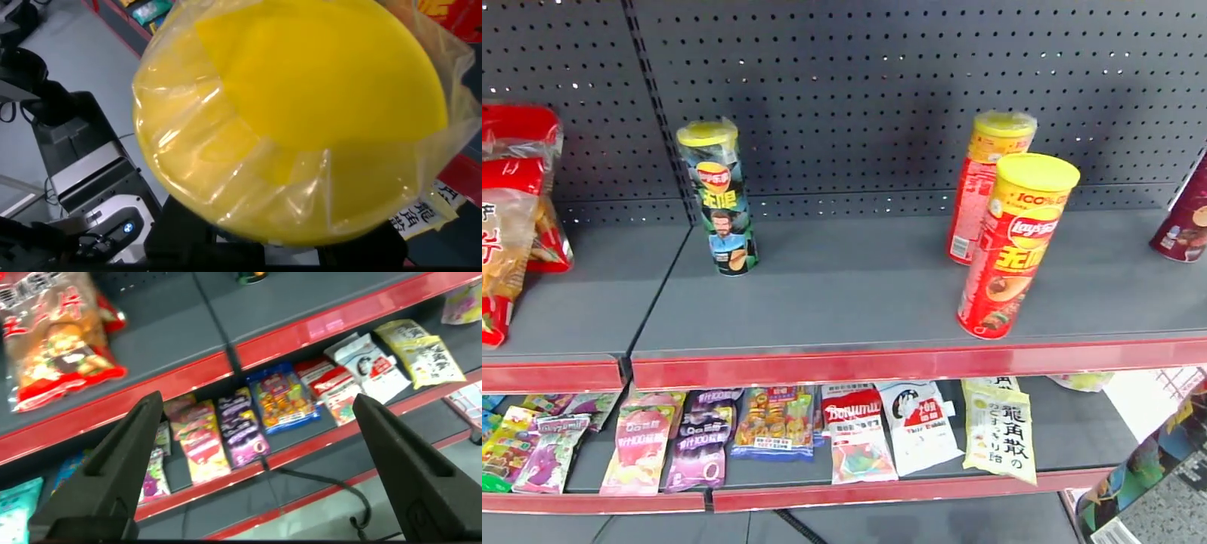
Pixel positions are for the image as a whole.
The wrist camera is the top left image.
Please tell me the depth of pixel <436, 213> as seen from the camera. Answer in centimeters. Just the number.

59.4

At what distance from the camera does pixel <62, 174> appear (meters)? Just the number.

0.496

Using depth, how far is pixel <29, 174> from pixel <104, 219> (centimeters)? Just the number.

183.2

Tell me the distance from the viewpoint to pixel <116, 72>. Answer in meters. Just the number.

1.912

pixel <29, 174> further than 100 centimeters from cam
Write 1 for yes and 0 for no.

1

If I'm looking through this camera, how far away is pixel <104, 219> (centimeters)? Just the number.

45.1

